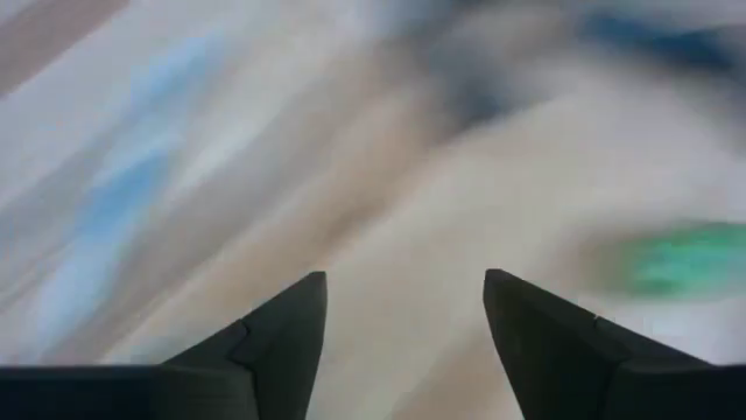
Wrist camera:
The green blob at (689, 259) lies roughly 288mm from the fingertips.
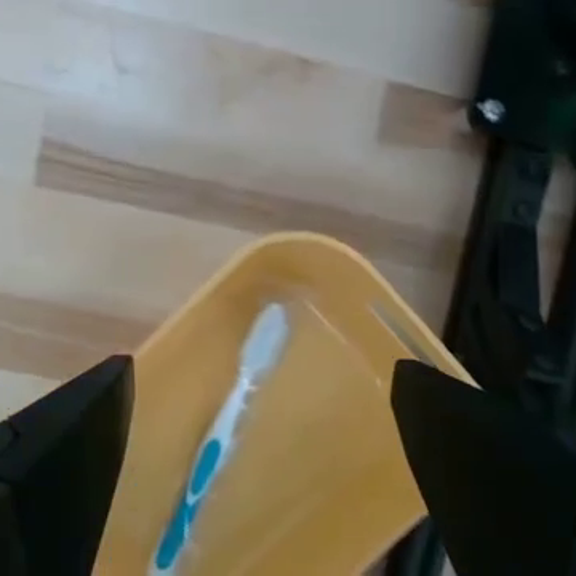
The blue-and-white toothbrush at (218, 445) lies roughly 169mm from the fingertips.
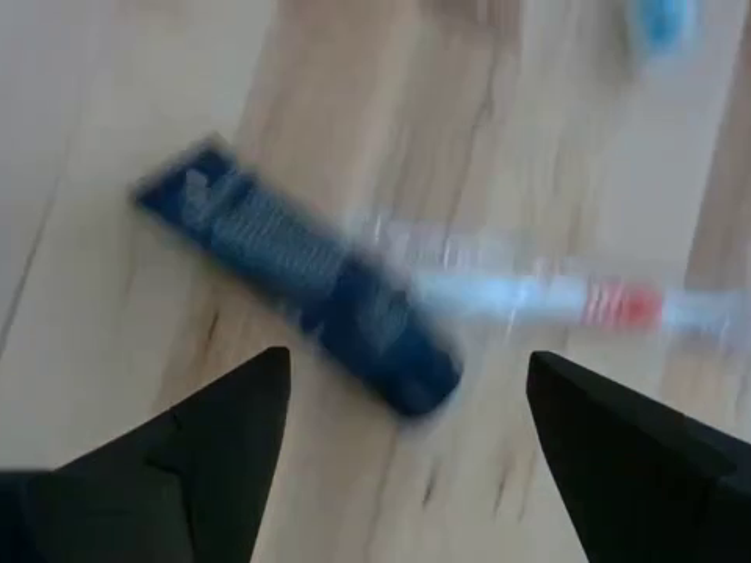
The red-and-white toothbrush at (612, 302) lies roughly 102mm from the fingertips.
